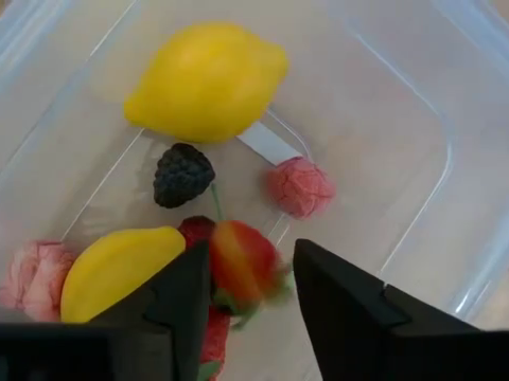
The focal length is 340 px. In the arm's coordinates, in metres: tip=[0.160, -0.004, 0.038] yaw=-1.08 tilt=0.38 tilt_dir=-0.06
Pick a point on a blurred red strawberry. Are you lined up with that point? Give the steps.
Blurred red strawberry: pixel (243, 266)
Where the gripper would land: (241, 251)
Error right in the image ≈ 0.001 m
Error up in the image ≈ -0.005 m
Image right, in the arm's axes = (cos(yaw), sin(yaw)) = (cos(-1.08), sin(-1.08)) = (0.471, -0.882)
Image up, in the arm's axes = (-sin(yaw), cos(yaw)) = (0.882, 0.471)
Move = error right × image right + error up × image up = 0.001 × (0.471, -0.882) + (-0.005) × (0.882, 0.471) = (-0.004, -0.003) m
New position = tip + move = (0.160, -0.004) + (-0.004, -0.003) = (0.156, -0.007) m
Distance to move = √((-0.004)² + (-0.003)²) = 0.005 m
Lined up (within 0.02 m)? 0.005 < 0.02, so yes
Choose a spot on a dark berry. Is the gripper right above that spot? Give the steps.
Dark berry: pixel (185, 175)
Where the gripper would land: (241, 251)
Error right in the image ≈ -0.015 m
Error up in the image ≈ 0.025 m
Image right, in the arm's axes = (cos(yaw), sin(yaw)) = (cos(-1.08), sin(-1.08)) = (0.471, -0.882)
Image up, in the arm's axes = (-sin(yaw), cos(yaw)) = (0.882, 0.471)
Move = error right × image right + error up × image up = -0.015 × (0.471, -0.882) + 0.025 × (0.882, 0.471) = (0.015, 0.025) m
New position = tip + move = (0.160, -0.004) + (0.015, 0.025) = (0.175, 0.021) m
Distance to move = √(0.015² + 0.025²) = 0.029 m
Lined up (within 0.02 m)? 0.029 ≥ 0.02, so no
